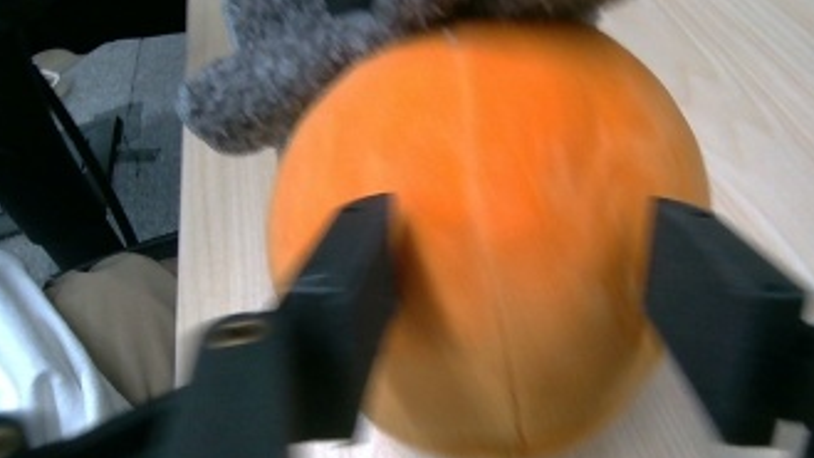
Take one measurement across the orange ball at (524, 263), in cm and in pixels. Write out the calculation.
Actual size: about 9.9 cm
Endpoints: (377, 54), (623, 404)
Size in the image = sqrt((623 - 377)^2 + (404 - 54)^2) = 428 px
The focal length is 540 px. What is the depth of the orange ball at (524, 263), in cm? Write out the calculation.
Depth = focal length * actual size / size in the image = 540 * 9.9 / 428 = 12.5 cm
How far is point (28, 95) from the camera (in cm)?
37.4
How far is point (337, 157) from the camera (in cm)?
11.6
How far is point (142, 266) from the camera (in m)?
0.318
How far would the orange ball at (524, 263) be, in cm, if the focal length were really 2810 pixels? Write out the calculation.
Depth = focal length * actual size / size in the image = 2810 * 9.9 / 428 = 65.0 cm
